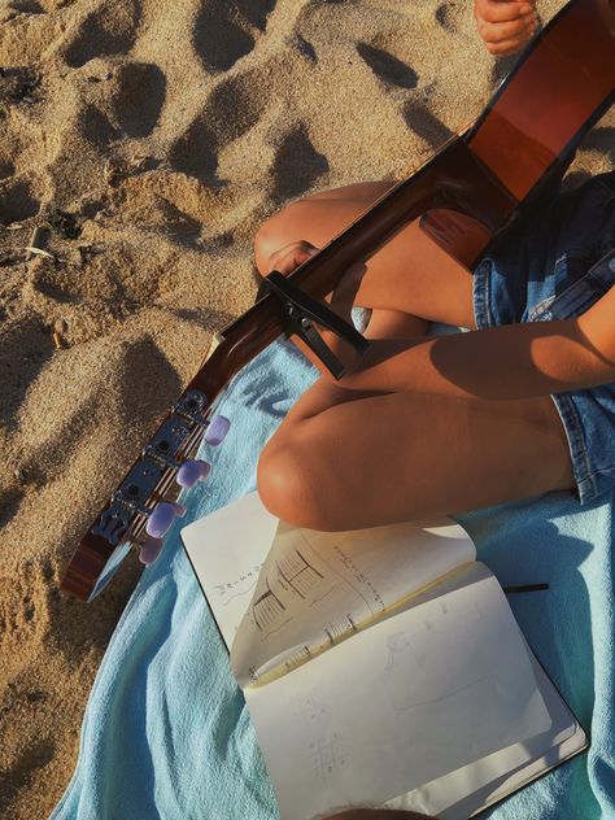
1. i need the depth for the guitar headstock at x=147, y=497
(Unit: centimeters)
84.9 cm
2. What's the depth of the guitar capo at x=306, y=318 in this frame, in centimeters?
89.8 cm
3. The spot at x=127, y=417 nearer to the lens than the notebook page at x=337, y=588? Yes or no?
No
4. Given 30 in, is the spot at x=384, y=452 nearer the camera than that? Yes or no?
No
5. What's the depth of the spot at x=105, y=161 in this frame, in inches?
57.9 in
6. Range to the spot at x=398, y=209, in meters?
1.016 m
